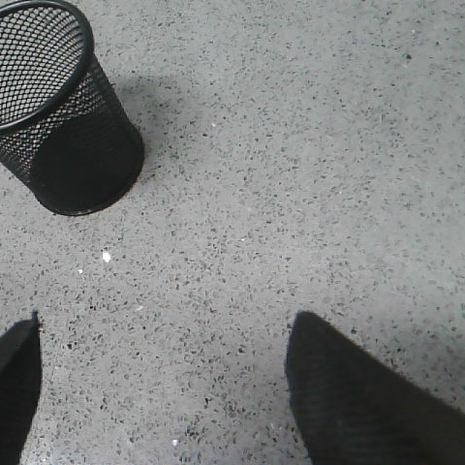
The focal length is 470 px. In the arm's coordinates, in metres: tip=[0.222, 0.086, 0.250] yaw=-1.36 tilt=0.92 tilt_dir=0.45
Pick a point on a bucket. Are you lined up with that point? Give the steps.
Bucket: pixel (39, 108)
Going straight down, the gripper lands at: (255, 419)
Error right in the image ≈ -0.069 m
Error up in the image ≈ 0.128 m
Image right, in the arm's axes = (cos(yaw), sin(yaw)) = (cos(-1.36), sin(-1.36)) = (0.209, -0.978)
Image up, in the arm's axes = (-sin(yaw), cos(yaw)) = (0.978, 0.209)
Move = error right * image right + error up * image up = -0.069 * (0.209, -0.978) + 0.128 * (0.978, 0.209) = (0.111, 0.094) m
New position = tip + move = (0.222, 0.086) + (0.111, 0.094) = (0.333, 0.180) m
Length of the move = sqrt(0.111^2 + 0.094^2) = 0.145 m
Lined up (within 0.02 m)? 0.145 >= 0.02, so no
